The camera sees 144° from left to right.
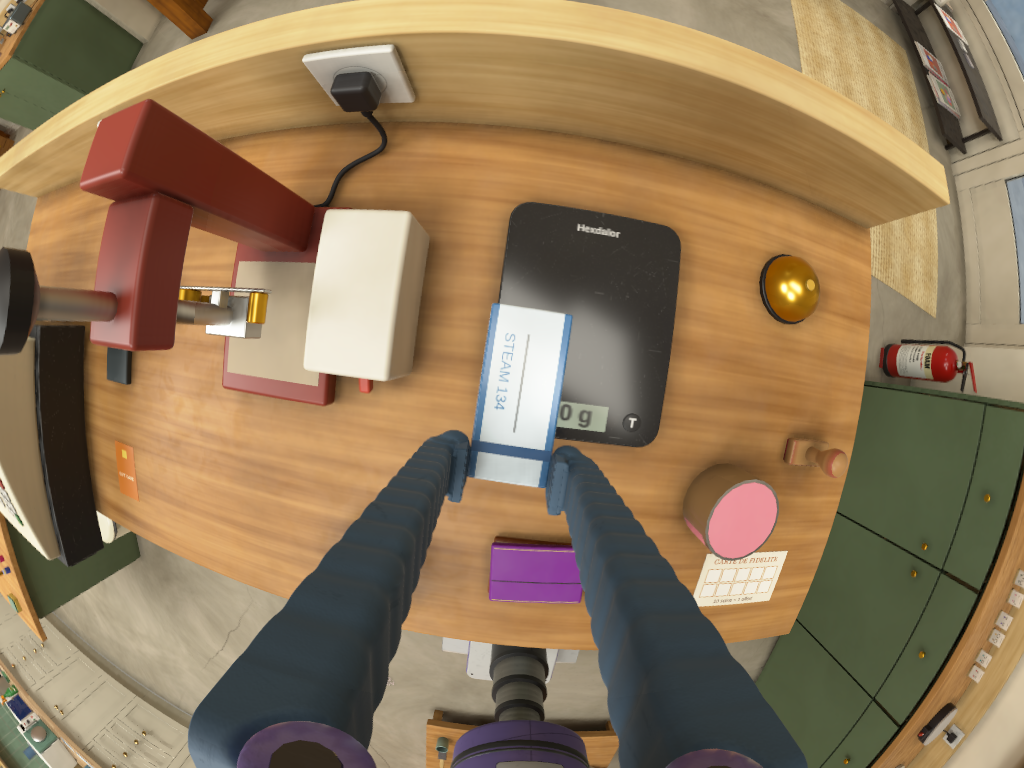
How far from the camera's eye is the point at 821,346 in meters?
0.38

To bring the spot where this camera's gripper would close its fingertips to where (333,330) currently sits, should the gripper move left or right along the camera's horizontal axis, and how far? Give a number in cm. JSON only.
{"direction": "left", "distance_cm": 14.2}

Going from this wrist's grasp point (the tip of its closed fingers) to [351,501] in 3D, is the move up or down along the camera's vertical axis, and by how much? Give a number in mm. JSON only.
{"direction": "down", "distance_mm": 62}

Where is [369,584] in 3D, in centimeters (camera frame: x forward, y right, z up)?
(8.6, -3.4, -4.8)

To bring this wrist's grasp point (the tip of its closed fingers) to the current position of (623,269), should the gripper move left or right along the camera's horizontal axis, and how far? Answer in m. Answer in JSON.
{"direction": "right", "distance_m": 0.107}

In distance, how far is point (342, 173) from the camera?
0.36 meters

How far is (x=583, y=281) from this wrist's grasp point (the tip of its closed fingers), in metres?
0.19

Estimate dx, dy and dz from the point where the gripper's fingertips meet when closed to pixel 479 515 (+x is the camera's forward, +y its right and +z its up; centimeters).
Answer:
(10.7, -3.1, -7.0)

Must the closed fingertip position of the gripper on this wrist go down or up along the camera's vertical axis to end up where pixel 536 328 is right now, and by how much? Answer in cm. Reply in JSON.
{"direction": "up", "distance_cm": 10.5}

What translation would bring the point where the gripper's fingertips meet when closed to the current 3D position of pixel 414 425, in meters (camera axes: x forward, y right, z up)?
(0.099, -0.094, 0.024)

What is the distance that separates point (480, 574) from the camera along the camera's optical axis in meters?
0.41

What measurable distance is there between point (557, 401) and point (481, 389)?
0.182ft

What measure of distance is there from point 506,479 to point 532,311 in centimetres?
12.4

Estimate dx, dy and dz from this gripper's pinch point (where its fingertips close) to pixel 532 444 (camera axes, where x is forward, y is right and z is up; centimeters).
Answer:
(-0.3, 1.8, 2.1)

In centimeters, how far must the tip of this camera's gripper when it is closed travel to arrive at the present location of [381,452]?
16.6

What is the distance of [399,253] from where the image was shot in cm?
30.2

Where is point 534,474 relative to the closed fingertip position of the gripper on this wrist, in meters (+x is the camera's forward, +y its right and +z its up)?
(-0.002, 0.019, -0.002)

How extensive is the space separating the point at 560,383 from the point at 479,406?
0.06 meters

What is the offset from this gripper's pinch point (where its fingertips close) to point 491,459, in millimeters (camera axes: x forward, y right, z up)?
(-2, -12, 10)

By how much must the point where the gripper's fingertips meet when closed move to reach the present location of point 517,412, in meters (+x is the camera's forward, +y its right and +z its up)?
(-0.003, 0.007, 0.044)
